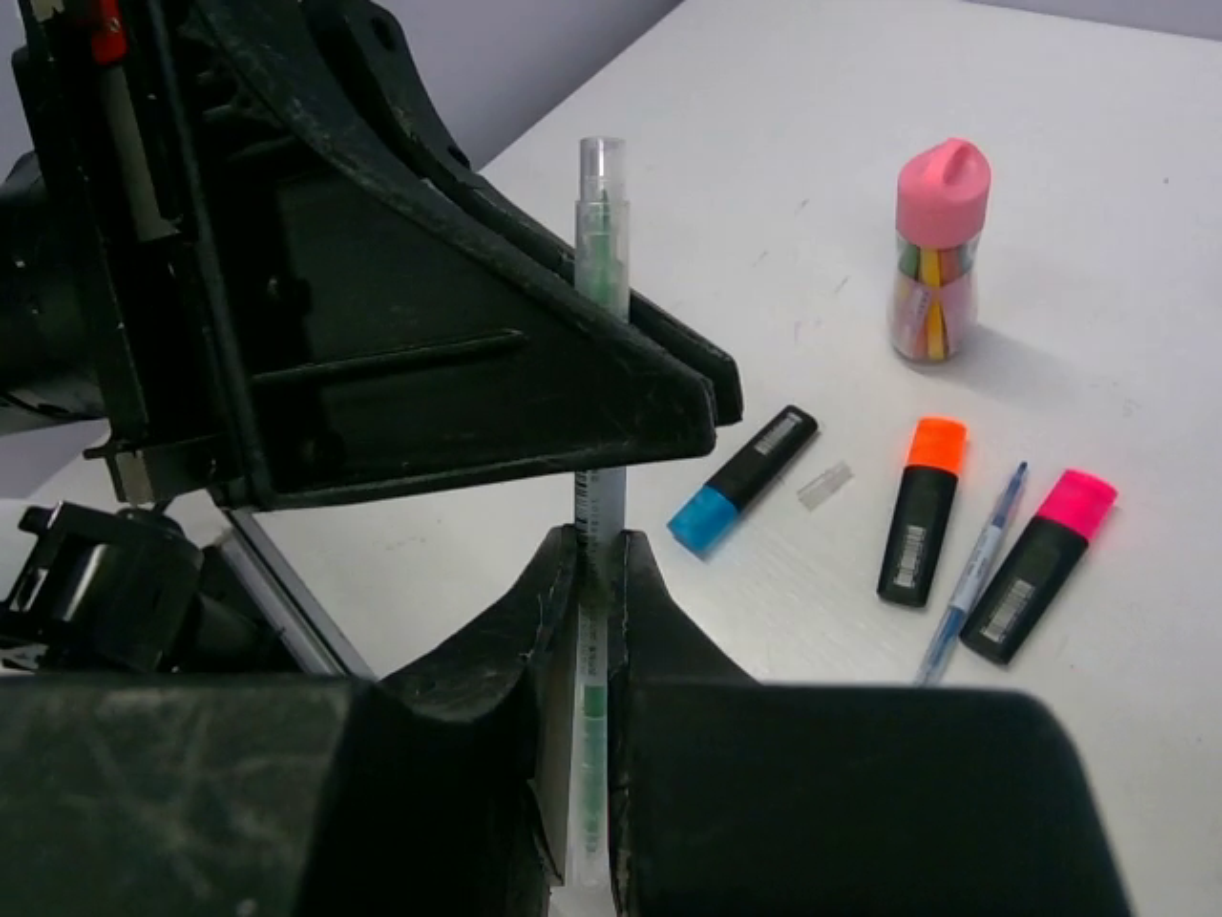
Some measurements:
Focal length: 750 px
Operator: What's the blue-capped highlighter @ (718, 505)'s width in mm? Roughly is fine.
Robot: 26
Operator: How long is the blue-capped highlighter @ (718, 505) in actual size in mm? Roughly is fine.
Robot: 105
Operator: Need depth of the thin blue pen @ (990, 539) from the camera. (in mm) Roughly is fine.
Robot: 369
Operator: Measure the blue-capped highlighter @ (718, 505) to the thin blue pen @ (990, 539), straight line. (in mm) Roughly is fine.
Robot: 138
